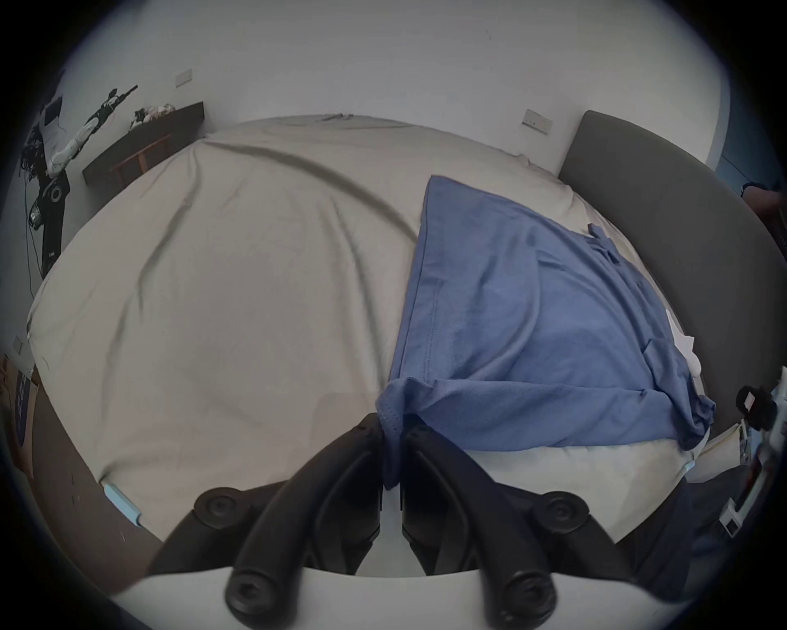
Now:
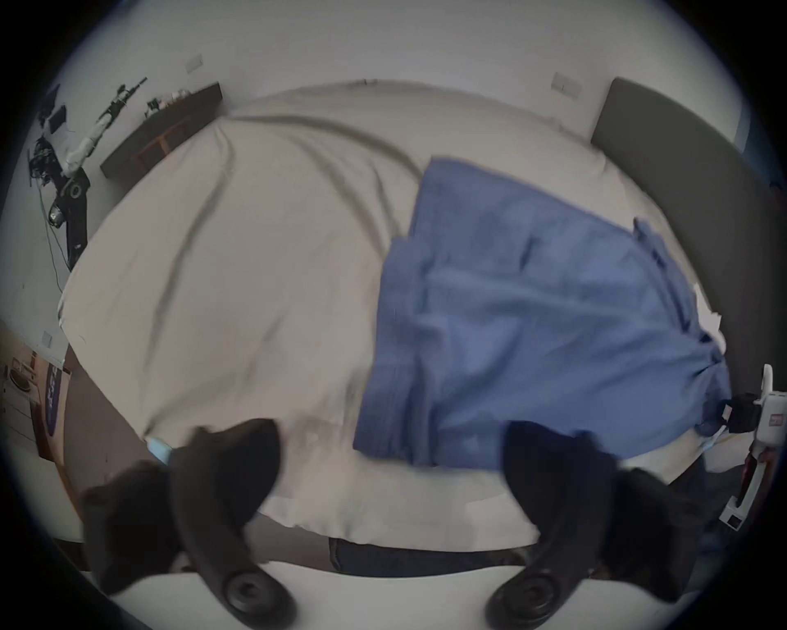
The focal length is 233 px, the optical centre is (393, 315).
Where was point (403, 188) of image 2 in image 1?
[368, 228]
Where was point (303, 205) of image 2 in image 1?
[258, 249]
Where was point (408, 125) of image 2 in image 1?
[377, 161]
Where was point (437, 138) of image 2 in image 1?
[405, 176]
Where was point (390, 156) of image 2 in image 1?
[354, 195]
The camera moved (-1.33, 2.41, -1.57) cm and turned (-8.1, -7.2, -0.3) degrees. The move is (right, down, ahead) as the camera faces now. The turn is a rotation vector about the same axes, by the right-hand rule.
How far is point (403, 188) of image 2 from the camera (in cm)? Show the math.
Same point in image 1: (368, 228)
Lens distortion: too large to triangulate
Depth ~ 25.2 cm
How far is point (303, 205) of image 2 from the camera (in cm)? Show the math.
Same point in image 1: (258, 249)
Lens distortion: too large to triangulate
Depth ~ 23.5 cm
